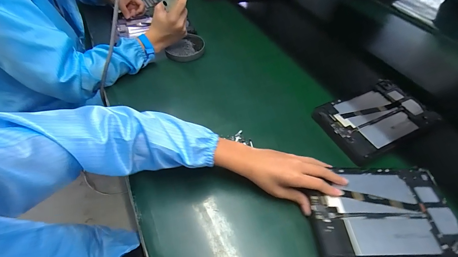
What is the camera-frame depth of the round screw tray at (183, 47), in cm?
71.0
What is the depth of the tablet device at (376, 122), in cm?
54.0
